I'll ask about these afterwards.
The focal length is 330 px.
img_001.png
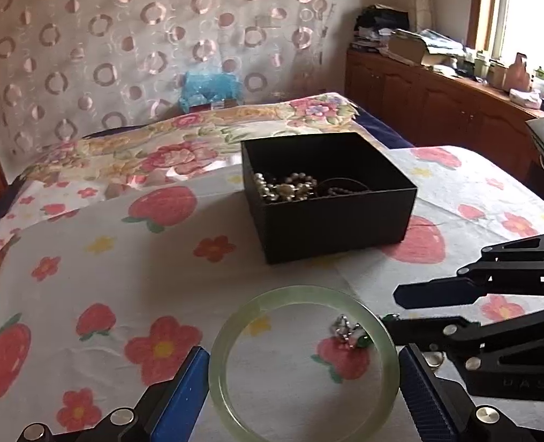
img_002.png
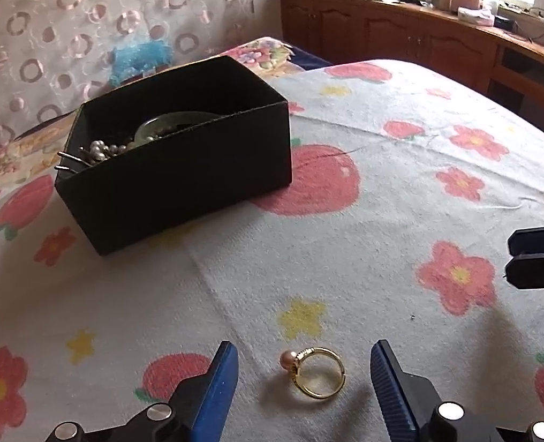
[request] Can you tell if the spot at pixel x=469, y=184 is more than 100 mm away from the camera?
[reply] yep
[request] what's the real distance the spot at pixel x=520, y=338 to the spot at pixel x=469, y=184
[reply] 115 mm
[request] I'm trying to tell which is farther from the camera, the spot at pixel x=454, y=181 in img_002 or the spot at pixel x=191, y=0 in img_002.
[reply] the spot at pixel x=191, y=0 in img_002
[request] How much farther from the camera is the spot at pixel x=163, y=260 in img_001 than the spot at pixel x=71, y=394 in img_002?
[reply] 152 mm
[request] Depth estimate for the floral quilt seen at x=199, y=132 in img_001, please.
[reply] 1258 mm
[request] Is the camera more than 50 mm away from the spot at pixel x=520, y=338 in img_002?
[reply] yep
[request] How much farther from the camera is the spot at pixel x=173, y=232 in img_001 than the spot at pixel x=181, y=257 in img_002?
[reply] 131 mm
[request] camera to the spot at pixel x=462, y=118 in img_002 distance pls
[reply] 265 mm
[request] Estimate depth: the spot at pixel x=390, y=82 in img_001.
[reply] 1802 mm
